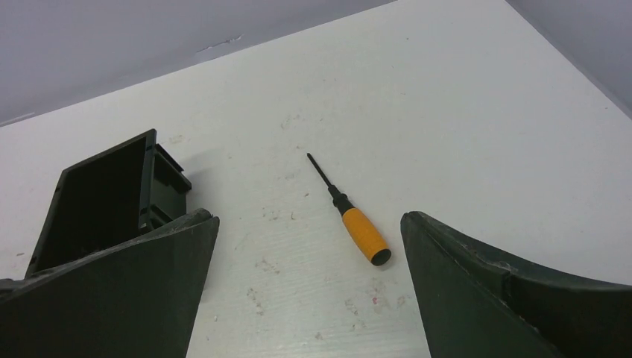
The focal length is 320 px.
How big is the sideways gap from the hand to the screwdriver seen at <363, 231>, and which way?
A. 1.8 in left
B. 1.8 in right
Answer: B.
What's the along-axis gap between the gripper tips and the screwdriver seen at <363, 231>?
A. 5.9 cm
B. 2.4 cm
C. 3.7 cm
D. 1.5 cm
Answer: A.
